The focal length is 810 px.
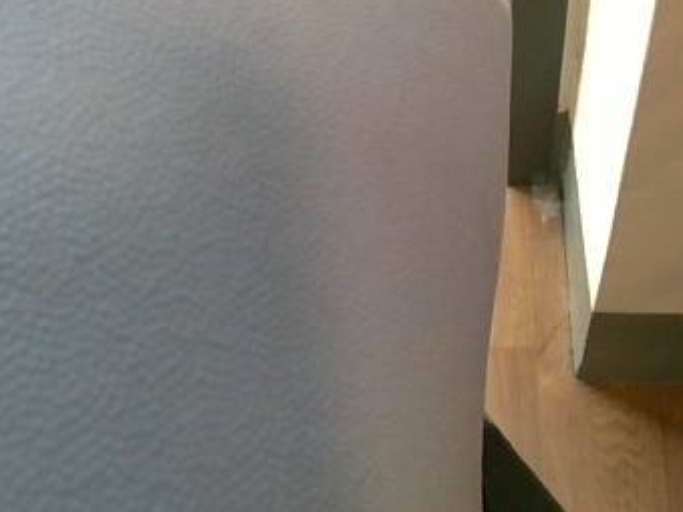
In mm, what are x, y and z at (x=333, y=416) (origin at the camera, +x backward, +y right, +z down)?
(-65, -1, 13)

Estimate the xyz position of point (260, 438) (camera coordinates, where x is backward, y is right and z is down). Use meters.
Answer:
(-0.061, -0.006, 0.014)

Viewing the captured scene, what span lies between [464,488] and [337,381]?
2.0cm

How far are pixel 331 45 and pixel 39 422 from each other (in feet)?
0.121

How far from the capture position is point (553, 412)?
0.705 m

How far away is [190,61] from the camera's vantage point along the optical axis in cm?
6.1

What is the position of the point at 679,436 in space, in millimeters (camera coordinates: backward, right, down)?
(-676, 287, 153)

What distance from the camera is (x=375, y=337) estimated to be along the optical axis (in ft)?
0.223

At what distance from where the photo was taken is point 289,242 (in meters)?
0.064

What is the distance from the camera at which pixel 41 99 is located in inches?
2.27

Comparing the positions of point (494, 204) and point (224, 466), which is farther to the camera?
point (494, 204)

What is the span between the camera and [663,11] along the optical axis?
0.457 metres

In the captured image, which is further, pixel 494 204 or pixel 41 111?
pixel 494 204

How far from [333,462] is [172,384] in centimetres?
1.5

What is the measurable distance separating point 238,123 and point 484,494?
0.040 meters

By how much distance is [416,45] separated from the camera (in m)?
0.071

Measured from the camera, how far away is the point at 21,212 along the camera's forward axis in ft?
0.186

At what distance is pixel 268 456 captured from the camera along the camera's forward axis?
0.202 feet

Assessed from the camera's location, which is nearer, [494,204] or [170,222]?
[170,222]

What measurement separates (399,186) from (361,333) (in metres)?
0.013
